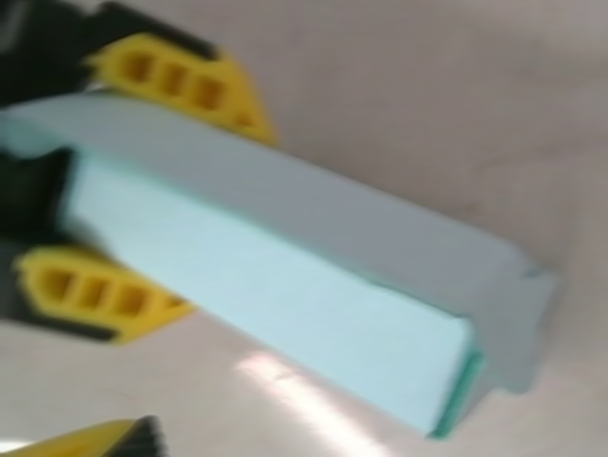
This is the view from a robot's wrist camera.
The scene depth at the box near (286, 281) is 185mm.
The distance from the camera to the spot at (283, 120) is 331mm.
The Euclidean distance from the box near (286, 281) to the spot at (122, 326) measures 70mm.
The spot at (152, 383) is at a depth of 358mm.
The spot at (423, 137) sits 289mm from the camera.
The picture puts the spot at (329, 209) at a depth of 168mm.
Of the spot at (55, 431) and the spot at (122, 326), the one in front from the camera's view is the spot at (122, 326).
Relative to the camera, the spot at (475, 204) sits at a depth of 272mm.
